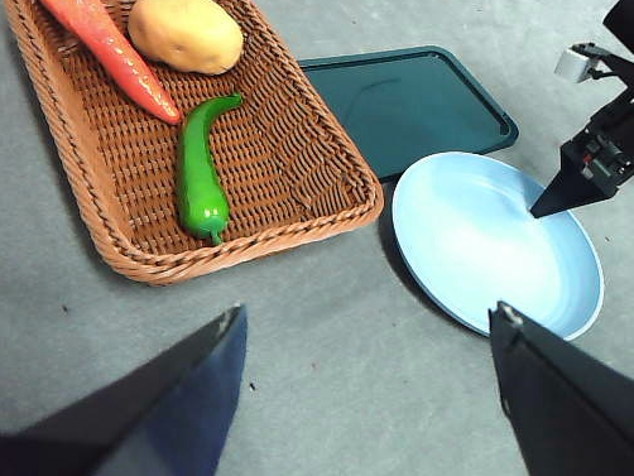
Compute the x-y correction (tool frame, no approach) needed to point the gripper at the carrot. Answer in centimetres. Tell me briefly.
=> 20 centimeters left and 5 centimeters up, roughly.
how far r the fingers from the pepper
Answer in centimetres. Tell me briefly.
=> The gap is 30 centimeters.
Distance between end-effector fingertips and the wicker basket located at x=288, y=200 (centimetres)? Tell me briefly.
=> Around 33 centimeters to the wicker basket.
How far does the hand have to reach forward to get level with the carrot (centimetres)? Tell me briefly.
=> 33 centimeters from the fingertips.
